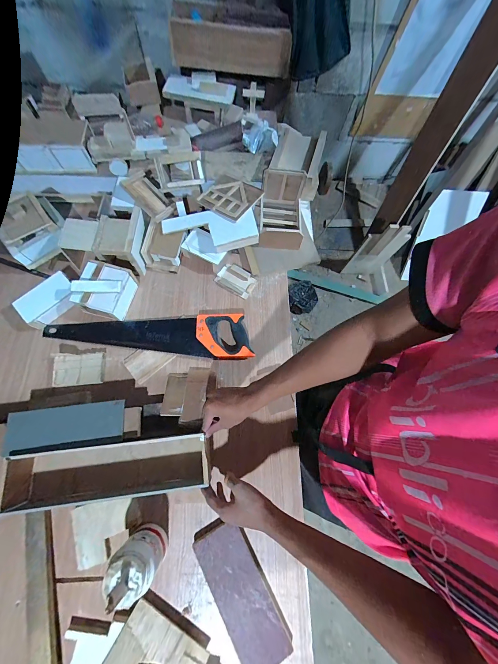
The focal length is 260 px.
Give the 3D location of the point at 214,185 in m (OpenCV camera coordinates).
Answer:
(-0.105, -0.443, 0.777)

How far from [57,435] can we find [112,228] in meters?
0.502

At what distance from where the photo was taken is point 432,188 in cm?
135.7

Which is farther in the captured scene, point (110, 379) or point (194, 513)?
point (110, 379)

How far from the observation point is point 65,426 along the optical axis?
0.532 meters

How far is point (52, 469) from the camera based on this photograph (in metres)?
0.549

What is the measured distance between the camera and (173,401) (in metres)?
0.594

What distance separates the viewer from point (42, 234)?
677 mm

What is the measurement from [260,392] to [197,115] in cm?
105.7

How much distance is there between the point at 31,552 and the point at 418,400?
74.1cm

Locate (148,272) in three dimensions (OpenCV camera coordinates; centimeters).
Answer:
(-28.7, -17.0, 73.7)

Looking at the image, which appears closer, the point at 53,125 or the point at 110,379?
the point at 110,379

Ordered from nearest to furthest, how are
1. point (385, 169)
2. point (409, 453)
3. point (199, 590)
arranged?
point (409, 453), point (199, 590), point (385, 169)

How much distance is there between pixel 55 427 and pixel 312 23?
1.264m

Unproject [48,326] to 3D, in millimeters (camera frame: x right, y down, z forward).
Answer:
(-524, -16, 672)

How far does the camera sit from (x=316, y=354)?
1.375ft

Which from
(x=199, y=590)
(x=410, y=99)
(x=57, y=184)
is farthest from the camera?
(x=410, y=99)

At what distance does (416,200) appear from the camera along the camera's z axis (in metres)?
1.354

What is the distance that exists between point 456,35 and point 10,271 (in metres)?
1.652

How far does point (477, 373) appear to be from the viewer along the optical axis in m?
0.213

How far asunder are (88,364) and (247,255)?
1.656 ft

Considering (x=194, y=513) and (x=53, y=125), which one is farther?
(x=53, y=125)

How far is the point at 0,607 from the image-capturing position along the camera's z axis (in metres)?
0.488
